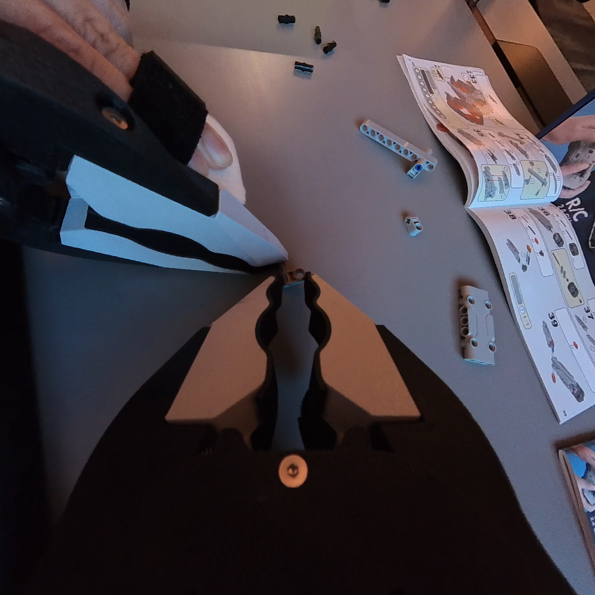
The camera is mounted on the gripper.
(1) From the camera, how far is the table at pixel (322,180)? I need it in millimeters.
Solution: 189 millimetres
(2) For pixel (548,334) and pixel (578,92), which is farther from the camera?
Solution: pixel (578,92)
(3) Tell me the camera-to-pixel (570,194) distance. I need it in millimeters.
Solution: 249 millimetres
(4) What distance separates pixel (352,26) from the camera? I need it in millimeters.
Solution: 254 millimetres
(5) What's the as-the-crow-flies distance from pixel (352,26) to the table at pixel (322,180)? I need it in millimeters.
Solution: 202 millimetres
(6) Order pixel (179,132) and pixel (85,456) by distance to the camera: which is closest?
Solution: pixel (179,132)
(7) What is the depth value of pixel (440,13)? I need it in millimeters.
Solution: 315 millimetres
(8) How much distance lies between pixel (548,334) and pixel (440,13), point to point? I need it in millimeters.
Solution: 405 millimetres
